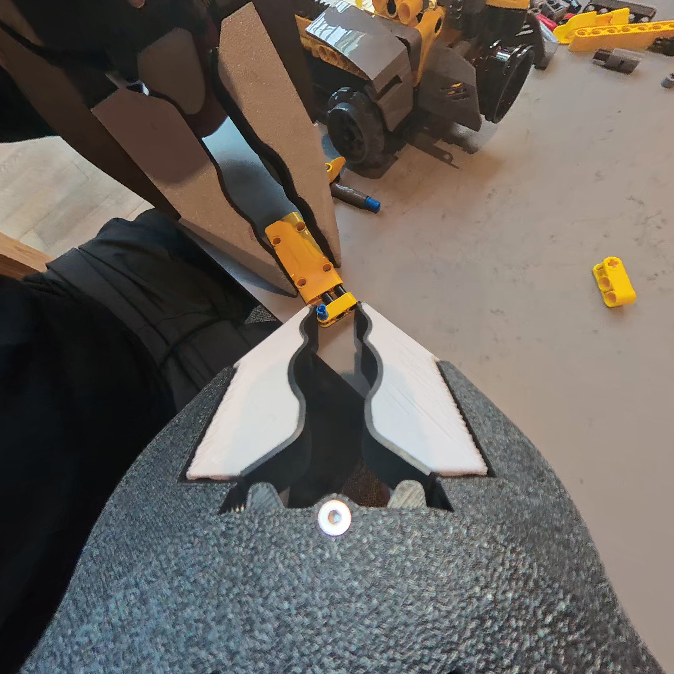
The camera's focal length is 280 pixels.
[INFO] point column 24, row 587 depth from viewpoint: 141 millimetres
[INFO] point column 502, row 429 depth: 73 millimetres
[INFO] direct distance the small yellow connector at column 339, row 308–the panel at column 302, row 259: 37 millimetres
